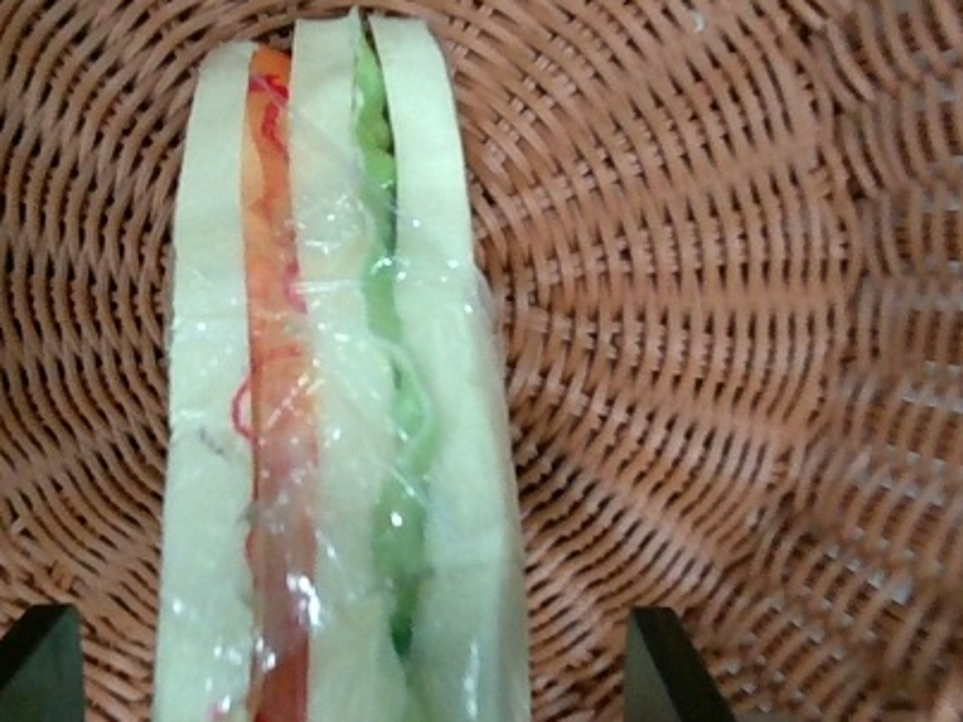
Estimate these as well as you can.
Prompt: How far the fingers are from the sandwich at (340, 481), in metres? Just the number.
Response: 0.048

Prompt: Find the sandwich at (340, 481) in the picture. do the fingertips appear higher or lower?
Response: lower

